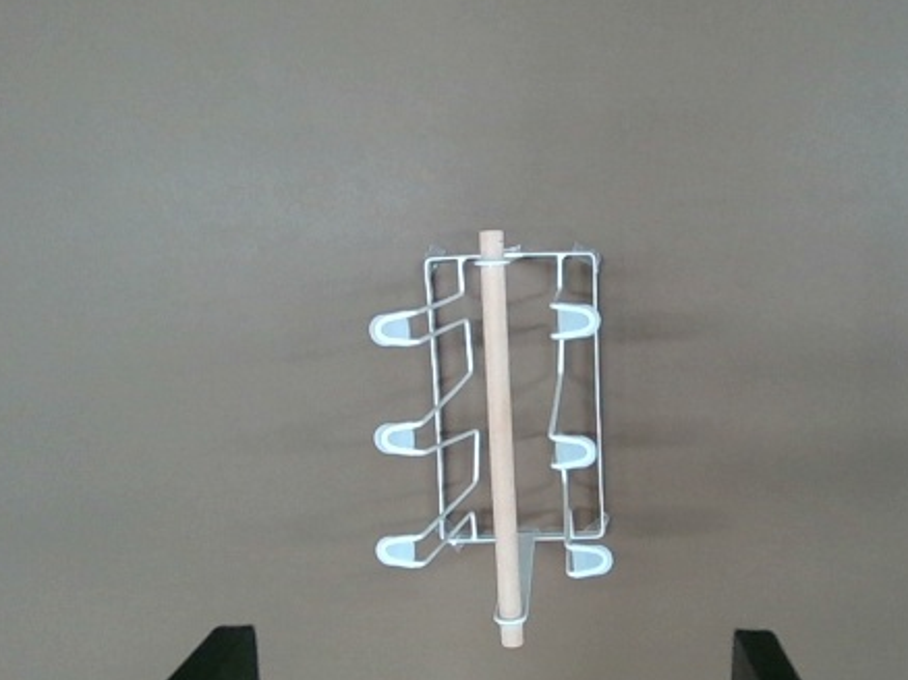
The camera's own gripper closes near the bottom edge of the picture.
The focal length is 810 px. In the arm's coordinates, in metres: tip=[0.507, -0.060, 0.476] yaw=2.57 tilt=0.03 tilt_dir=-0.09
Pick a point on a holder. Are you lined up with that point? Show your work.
Holder: pixel (575, 452)
Spot straight below the gripper: (552, 389)
Offset right in the image ≈ 0.018 m
Offset up in the image ≈ -0.018 m
Image right, in the arm's axes = (cos(yaw), sin(yaw)) = (cos(2.57), sin(2.57)) = (-0.841, 0.541)
Image up, in the arm's axes = (-sin(yaw), cos(yaw)) = (-0.541, -0.841)
Move = offset right × image right + offset up × image up = 0.018 × (-0.841, 0.541) + (-0.018) × (-0.541, -0.841) = (-0.005, 0.025) m
New position = tip + move = (0.507, -0.060) + (-0.005, 0.025) = (0.502, -0.035) m
Length of the move = √((-0.005)² + 0.025²) = 0.025 m
Lined up (within 0.02 m)? 0.025 ≥ 0.02, so no
